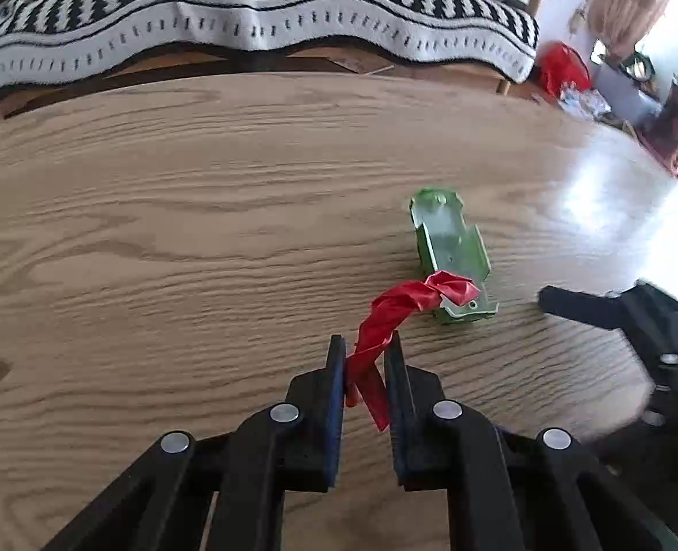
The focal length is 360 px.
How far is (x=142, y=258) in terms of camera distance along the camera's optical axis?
174 mm

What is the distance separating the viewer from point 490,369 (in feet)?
0.555

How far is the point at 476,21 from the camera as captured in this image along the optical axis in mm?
731

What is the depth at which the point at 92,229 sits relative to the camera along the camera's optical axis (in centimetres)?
17.8

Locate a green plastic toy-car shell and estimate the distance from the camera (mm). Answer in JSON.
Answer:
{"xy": [446, 252], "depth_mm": 181}

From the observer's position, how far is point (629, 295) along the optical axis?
149mm

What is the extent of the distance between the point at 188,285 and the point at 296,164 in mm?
113

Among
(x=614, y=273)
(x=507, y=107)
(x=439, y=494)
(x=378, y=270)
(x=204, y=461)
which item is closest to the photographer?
(x=204, y=461)

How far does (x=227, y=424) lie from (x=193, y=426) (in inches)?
0.59

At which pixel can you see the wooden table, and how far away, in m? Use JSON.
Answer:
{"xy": [157, 229], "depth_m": 0.186}

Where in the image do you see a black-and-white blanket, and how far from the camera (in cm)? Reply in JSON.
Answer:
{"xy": [244, 10], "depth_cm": 57.2}

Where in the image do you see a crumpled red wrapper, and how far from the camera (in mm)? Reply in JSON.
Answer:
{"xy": [405, 310], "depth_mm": 112}

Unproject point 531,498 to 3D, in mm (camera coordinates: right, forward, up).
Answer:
(41, 58, -51)

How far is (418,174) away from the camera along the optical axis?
0.815 feet

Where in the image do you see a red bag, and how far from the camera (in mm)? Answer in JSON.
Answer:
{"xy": [564, 67], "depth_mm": 1576}

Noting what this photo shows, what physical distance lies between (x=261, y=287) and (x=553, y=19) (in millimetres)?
2424

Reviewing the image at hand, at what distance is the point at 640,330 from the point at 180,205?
265mm

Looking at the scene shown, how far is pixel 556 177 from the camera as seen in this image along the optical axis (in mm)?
290

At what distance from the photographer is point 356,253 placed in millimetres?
198

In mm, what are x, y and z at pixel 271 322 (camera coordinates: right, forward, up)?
(-32, 167, -22)

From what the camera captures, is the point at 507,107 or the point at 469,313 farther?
the point at 507,107

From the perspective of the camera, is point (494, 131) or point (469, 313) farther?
point (494, 131)
